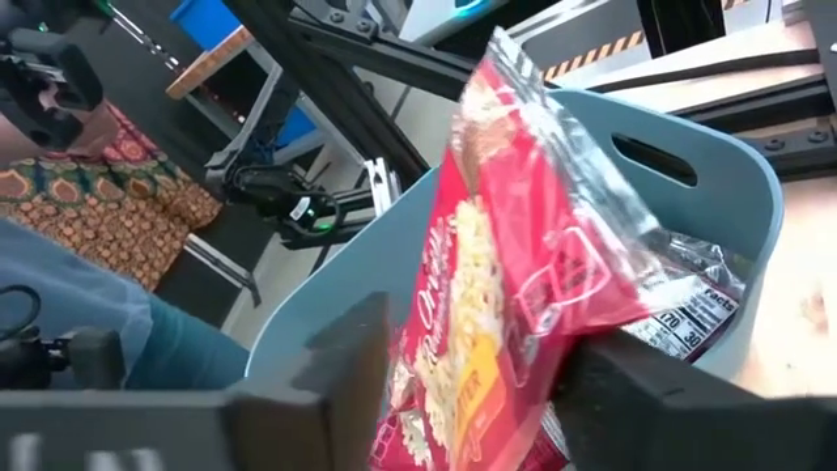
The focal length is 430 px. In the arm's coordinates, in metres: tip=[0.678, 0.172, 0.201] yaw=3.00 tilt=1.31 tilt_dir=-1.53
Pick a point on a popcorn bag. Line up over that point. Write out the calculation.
Popcorn bag: at (542, 274)
Where the gripper would land: (461, 309)
Offset right in the image ≈ 0.025 m
Offset up in the image ≈ -0.013 m, ignoring height (the point only appears above the landing spot because of the viewpoint)
Image right, in the arm's axes = (cos(yaw), sin(yaw)) = (cos(3.00), sin(3.00)) = (-0.990, 0.141)
Image up, in the arm's axes = (-sin(yaw), cos(yaw)) = (-0.141, -0.990)
Move = offset right * image right + offset up * image up = 0.025 * (-0.990, 0.141) + (-0.013) * (-0.141, -0.990) = (-0.023, 0.016) m
Goal = tip + move = (0.678, 0.172) + (-0.023, 0.016) = (0.655, 0.188) m
Distance to move = sqrt((-0.023)^2 + 0.016^2) = 0.028 m
Lined up to begin with (within 0.02 m)? 0.028 >= 0.02, so no
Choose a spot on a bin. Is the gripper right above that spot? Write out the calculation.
Bin: at (725, 209)
Where the gripper would land: (461, 309)
Offset right in the image ≈ 0.093 m
Offset up in the image ≈ 0.091 m
Image right, in the arm's axes = (cos(yaw), sin(yaw)) = (cos(3.00), sin(3.00)) = (-0.990, 0.141)
Image up, in the arm's axes = (-sin(yaw), cos(yaw)) = (-0.141, -0.990)
Move = offset right * image right + offset up * image up = 0.093 * (-0.990, 0.141) + 0.091 * (-0.141, -0.990) = (-0.105, -0.077) m
Goal = tip + move = (0.678, 0.172) + (-0.105, -0.077) = (0.573, 0.095) m
Distance to move = sqrt((-0.105)^2 + (-0.077)^2) = 0.130 m
Lined up (within 0.02 m)? 0.130 >= 0.02, so no
